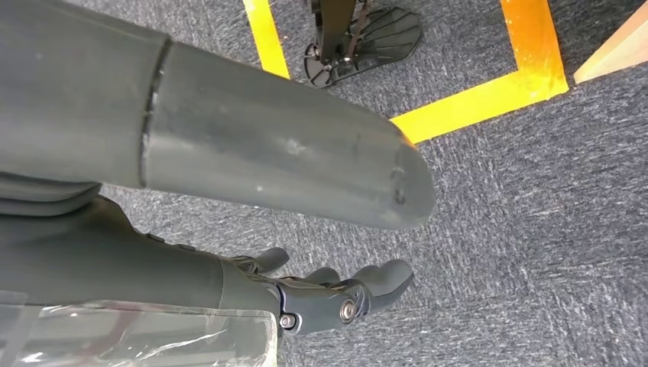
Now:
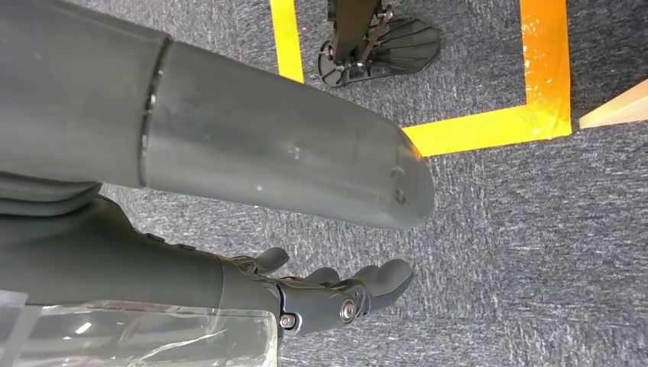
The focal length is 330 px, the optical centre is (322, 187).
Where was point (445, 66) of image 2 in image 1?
[430, 47]
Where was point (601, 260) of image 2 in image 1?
[623, 210]
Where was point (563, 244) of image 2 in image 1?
[582, 201]
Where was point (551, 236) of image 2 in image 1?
[568, 196]
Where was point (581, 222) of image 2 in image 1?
[596, 176]
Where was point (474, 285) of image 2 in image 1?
[499, 260]
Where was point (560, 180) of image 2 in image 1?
[566, 138]
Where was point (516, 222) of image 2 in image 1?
[530, 188]
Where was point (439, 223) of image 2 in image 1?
[452, 204]
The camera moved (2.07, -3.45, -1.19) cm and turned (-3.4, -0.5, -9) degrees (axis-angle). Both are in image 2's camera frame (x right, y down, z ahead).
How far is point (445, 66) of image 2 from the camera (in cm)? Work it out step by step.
Same point in image 1: (430, 47)
Lens distortion: small
Without the rotation = (430, 47) rotated by (3.4, 0.5, 9) degrees = (459, 43)
Parallax in y = 43 - 66 = -23 px
Pixels from centre = 43 - 187 = -144 px
Depth = (focal length * move down - pixels from centre * move ahead) / parallax = (330 * (-3.45) - (-144) * (-1.19)) / (-23) = (-1138.5 - 171.36) / (-23) = -1309.86 / (-23) = 57.0 cm
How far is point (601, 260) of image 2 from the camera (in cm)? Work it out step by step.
Same point in image 1: (623, 210)
Lens distortion: small
Without the rotation = (623, 210) rotated by (3.4, 0.5, 9) degrees = (620, 238)
Parallax in y = 238 - 260 = -22 px
Pixels from centre = 238 - 187 = 51 px
Depth = (focal length * move down - pixels from centre * move ahead) / parallax = (330 * (-3.45) - 51 * (-1.19)) / (-22) = (-1138.5 - (-60.69)) / (-22) = -1077.81 / (-22) = 49.0 cm
